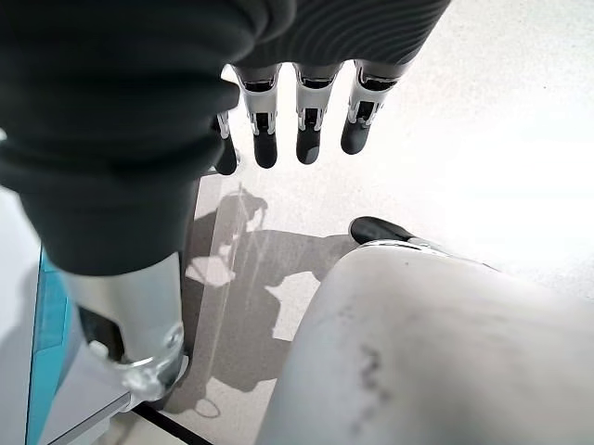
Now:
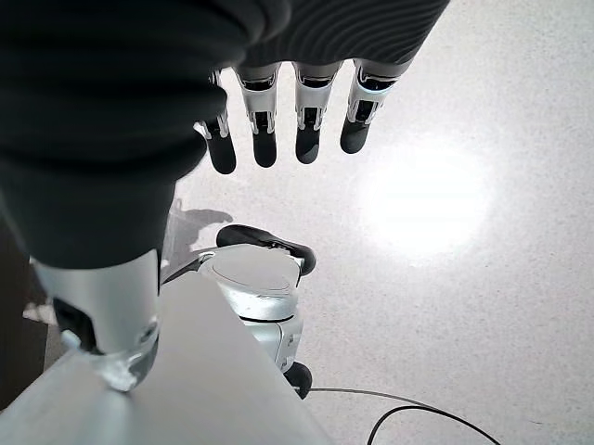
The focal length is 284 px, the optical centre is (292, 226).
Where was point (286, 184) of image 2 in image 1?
[423, 183]
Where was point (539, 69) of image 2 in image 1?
out of view
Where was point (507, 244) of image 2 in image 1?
out of view
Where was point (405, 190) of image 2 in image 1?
[562, 195]
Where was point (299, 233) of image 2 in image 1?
[433, 230]
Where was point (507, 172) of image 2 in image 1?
out of view
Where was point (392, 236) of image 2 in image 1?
[540, 243]
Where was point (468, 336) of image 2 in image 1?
out of view
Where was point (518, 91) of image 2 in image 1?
out of view
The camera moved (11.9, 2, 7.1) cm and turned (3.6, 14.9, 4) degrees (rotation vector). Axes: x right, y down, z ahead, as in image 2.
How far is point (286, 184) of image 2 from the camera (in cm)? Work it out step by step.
Same point in image 1: (423, 183)
Lens distortion: small
With the camera's turn undone = (423, 183) rotated by (-3.6, -14.9, -4) degrees = (338, 198)
Parallax in x = 338 - 286 = 52 px
Pixels from centre = 338 - 292 = 46 px
Depth = (focal length × move right - pixels from centre × move ahead) / parallax = (284 × 11.9 - 46 × 7.1) / 52 = (3379.6 - 326.6) / 52 = 3053 / 52 = 58.7 cm
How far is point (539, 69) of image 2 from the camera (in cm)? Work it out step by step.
Same point in image 1: out of view, so can't triangulate
Depth ≈ 53.6 cm
